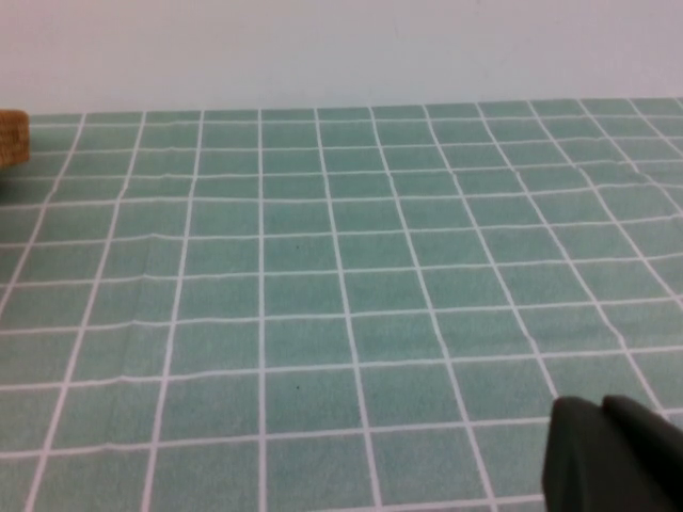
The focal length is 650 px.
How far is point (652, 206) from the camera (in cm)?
46.7
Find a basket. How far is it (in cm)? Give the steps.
Pixel: (19, 122)
Edge pixels: (14, 110), (14, 163)
Size in the image = 163 - 110 = 53 px
Actual size: about 3.3 cm
Distance from the camera = focal length * actual size / size in the image = 650 * 3.3 / 53 = 40.5 cm
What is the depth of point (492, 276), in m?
0.397
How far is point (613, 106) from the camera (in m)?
0.597
